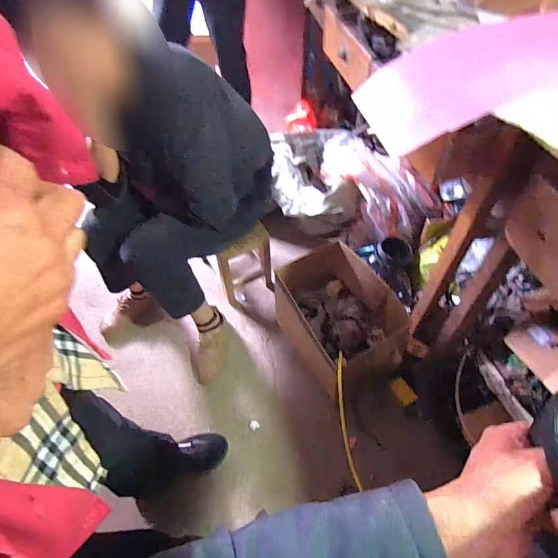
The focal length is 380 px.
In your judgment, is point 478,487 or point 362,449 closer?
point 478,487

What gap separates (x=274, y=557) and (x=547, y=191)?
58.1cm

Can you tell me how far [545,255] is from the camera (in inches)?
22.87

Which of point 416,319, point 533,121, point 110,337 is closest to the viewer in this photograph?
point 533,121

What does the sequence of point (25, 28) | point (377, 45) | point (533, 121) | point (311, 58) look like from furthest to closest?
1. point (311, 58)
2. point (377, 45)
3. point (25, 28)
4. point (533, 121)

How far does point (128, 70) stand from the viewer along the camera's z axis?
0.759 meters

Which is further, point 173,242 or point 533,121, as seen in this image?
point 173,242

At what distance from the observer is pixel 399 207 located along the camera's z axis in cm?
127.8

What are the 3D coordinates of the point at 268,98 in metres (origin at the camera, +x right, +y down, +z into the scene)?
(-0.049, -0.808, 1.703)

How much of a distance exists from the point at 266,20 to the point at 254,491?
1638 millimetres

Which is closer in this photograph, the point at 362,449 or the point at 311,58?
the point at 362,449

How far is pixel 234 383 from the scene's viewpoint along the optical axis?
1.143m

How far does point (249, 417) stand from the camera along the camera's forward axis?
1.079 m

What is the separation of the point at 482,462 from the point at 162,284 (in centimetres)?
89.1

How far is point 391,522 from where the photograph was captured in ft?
0.987

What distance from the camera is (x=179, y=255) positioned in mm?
1031

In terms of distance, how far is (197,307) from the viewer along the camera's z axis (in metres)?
1.139

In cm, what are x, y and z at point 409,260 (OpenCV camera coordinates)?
(42.1, -5.8, 122.9)

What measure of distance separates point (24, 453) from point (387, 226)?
1.176 meters

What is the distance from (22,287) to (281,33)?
1.694 metres

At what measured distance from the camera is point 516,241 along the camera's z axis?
2.063ft

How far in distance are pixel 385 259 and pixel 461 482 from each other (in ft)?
3.101

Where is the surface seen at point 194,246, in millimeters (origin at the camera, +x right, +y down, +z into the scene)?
(-231, -89, 1042)
